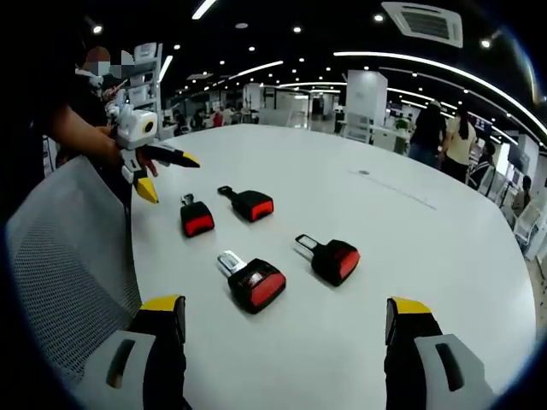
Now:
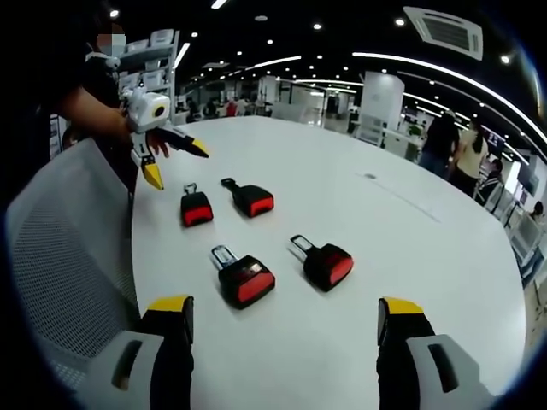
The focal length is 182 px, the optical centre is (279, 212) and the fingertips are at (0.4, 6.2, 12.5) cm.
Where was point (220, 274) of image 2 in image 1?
[229, 281]
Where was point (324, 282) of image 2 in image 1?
[334, 277]
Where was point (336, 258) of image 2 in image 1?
[343, 253]
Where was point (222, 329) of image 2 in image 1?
[237, 334]
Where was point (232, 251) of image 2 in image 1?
[239, 257]
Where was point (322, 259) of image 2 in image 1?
[329, 255]
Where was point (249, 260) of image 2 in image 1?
[258, 263]
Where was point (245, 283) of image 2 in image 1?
[257, 286]
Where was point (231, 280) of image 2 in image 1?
[242, 285]
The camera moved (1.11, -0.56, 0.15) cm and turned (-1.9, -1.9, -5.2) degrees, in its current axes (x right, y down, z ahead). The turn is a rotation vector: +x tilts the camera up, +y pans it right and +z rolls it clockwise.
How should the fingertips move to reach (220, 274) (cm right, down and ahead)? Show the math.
Same point in image 1: (229, 281)
Lens distortion: too large to triangulate
Depth ≈ 18.0 cm
Right of the camera ≈ -6.4 cm
Down from the camera ≈ 6.7 cm
From the fingertips = (right, down, depth) - fingertips = (-6.4, 6.7, 18.0) - (0.4, 6.2, 12.5) = (-6.8, 0.5, 5.5) cm
Between the fingers? no
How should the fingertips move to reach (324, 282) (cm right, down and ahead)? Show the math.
Same point in image 1: (334, 277)
Lens distortion: small
Corrected for the turn = (334, 277) rotated by (1.9, 1.9, 5.2) degrees = (334, 276)
Parallax in x = 334 - 324 = 10 px
Pixels from centre = 334 - 279 = 55 px
Depth = (focal length × move right - pixels from centre × move ahead) / parallax = (182 × 1.11 - 55 × 0.15) / 10 = (202.02 - 8.25) / 10 = 193.77 / 10 = 19.4 cm
Right of the camera ≈ 5.2 cm
Down from the camera ≈ 8.1 cm
From the fingertips = (right, down, depth) - fingertips = (5.2, 8.1, 19.4) - (0.4, 6.2, 12.5) = (4.8, 1.9, 6.9) cm
Between the fingers? no
